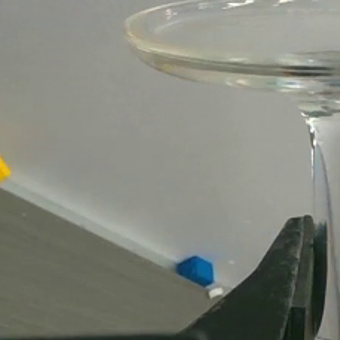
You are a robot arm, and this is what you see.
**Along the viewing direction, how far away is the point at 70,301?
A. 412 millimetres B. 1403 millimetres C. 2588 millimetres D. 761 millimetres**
D

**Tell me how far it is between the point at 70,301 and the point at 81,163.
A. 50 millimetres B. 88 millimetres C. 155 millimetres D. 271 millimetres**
C

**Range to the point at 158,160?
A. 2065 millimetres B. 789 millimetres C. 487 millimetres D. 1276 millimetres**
B

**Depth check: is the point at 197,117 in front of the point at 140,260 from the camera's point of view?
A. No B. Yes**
B

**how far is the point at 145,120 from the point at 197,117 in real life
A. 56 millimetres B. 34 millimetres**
A

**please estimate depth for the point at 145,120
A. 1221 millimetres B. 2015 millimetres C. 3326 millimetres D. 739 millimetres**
D

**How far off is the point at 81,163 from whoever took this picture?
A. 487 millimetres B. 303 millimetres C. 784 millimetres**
C

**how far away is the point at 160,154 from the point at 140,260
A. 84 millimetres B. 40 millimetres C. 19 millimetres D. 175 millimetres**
D

